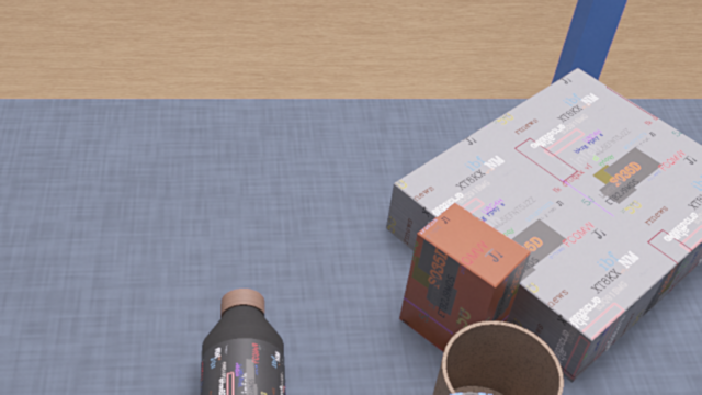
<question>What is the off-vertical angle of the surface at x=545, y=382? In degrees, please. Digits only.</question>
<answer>0</answer>
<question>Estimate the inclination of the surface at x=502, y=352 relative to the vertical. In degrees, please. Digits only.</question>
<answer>0</answer>
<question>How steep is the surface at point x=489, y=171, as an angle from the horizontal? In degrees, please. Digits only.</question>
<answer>0</answer>
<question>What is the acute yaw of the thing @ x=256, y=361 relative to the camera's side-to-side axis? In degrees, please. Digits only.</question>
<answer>85</answer>
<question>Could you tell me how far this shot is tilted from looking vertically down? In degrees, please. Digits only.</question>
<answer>44</answer>
